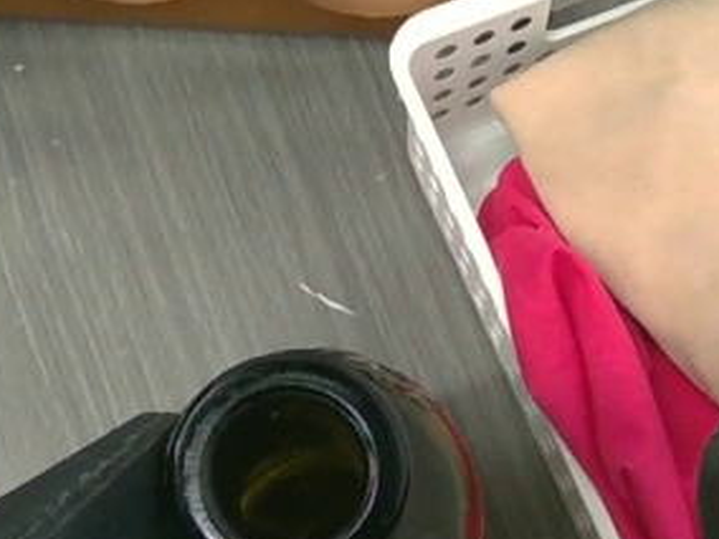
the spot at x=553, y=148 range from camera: 377 mm
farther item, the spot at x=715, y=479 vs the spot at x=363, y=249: The spot at x=363, y=249
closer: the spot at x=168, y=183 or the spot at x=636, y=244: The spot at x=636, y=244
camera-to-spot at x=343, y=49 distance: 468 mm
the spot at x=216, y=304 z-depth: 438 mm
